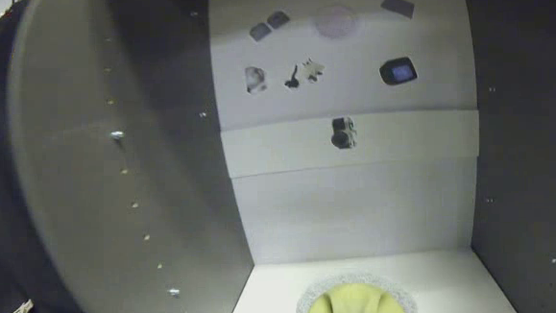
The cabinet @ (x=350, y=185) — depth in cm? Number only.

40.0

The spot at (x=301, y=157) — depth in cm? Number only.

40.6

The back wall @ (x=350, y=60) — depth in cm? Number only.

36.4

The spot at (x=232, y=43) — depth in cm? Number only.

38.8

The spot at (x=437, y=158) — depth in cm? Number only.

36.6

